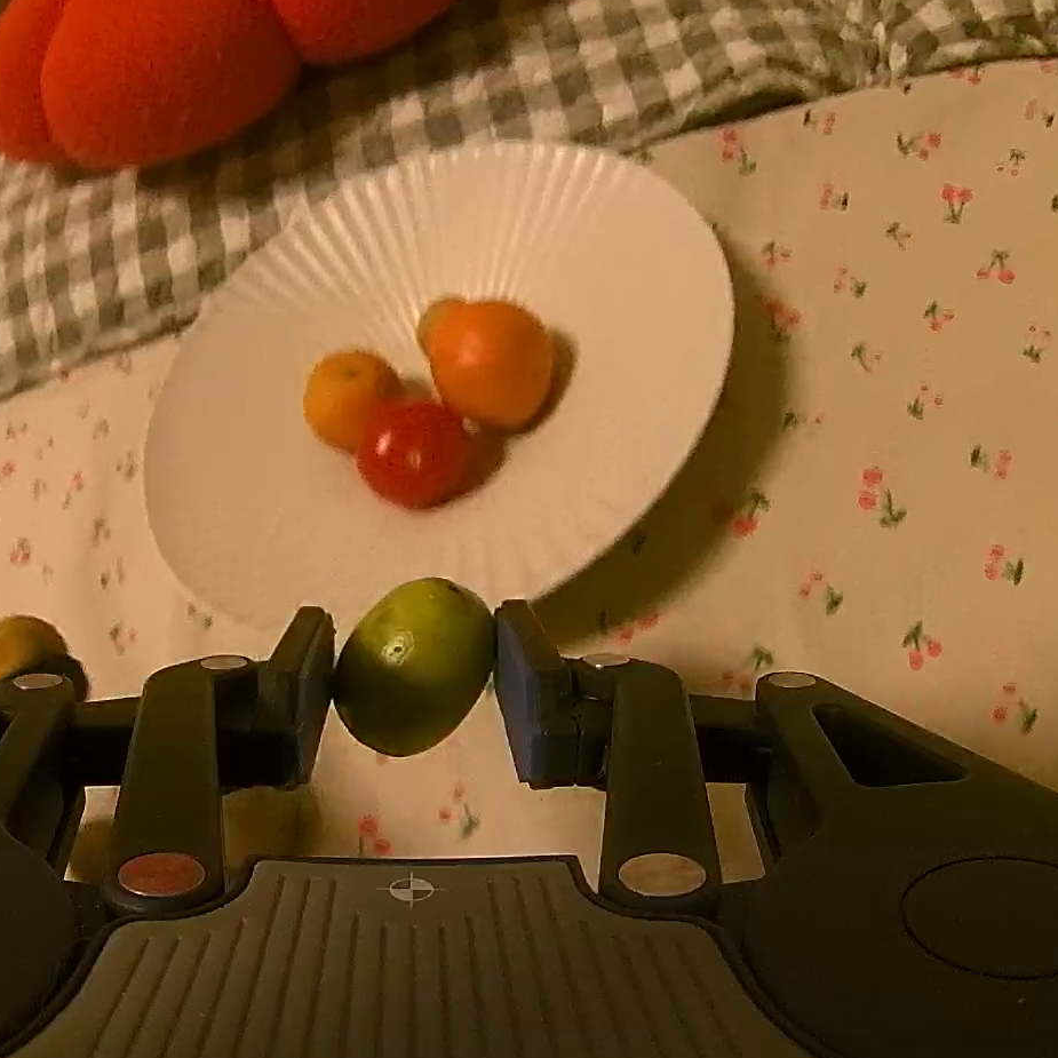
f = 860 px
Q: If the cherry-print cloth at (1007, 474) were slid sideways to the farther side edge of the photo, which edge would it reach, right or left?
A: left
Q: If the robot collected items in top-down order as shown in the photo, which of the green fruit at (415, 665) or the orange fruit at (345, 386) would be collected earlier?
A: the orange fruit
